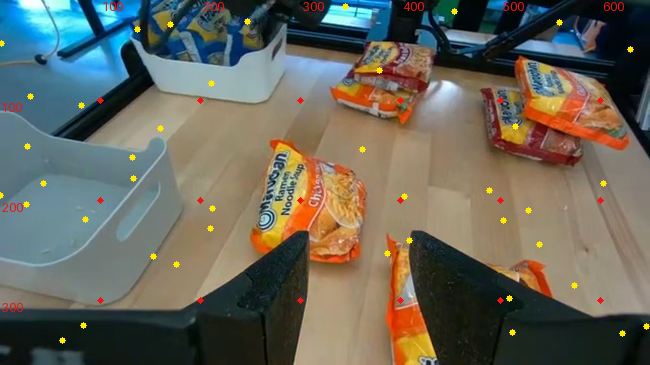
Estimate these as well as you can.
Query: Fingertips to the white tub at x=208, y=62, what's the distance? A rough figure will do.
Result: 17 in
